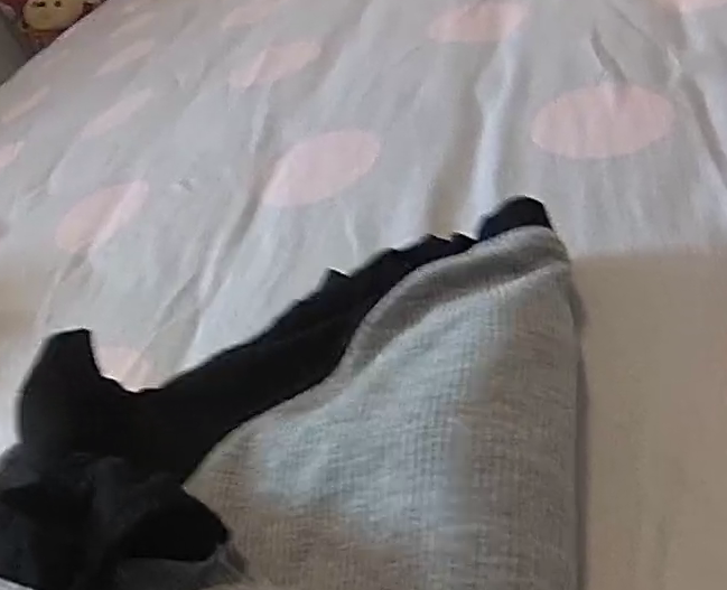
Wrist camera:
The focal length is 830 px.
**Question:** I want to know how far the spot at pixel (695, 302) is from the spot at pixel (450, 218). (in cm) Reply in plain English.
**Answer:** Taking depth into account, the spot at pixel (695, 302) and the spot at pixel (450, 218) are 11.7 cm apart.

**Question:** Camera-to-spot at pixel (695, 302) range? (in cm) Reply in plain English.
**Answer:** The distance between the lens and the spot at pixel (695, 302) is 26.3 cm.

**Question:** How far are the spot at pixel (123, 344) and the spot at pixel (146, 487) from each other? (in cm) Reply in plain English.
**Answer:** A string stretched from the spot at pixel (123, 344) to the spot at pixel (146, 487) would measure 20.7 cm.

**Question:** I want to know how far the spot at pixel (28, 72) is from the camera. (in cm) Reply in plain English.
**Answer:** From the lens, the spot at pixel (28, 72) is about 102.4 cm away.

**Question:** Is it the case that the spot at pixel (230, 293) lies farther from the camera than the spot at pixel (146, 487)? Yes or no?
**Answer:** yes

